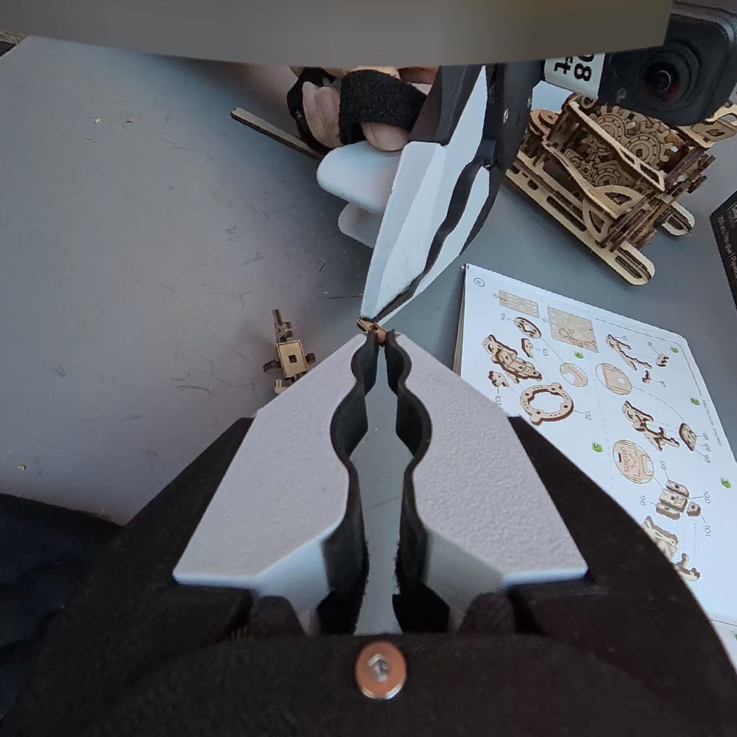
distance from camera to the point at (98, 106), in mm?
Answer: about 245 mm
What is the distance between the camera and the point at (521, 426), in mm?
Answer: about 92 mm
is the point at (362, 201) more distant from the lens than the point at (487, 491)
Return a boolean.
Answer: true
distance from camera to the point at (717, 200), in mm?
Answer: about 343 mm
is the point at (392, 424) behind the point at (161, 128) depth-wise
Return a boolean.
Answer: false
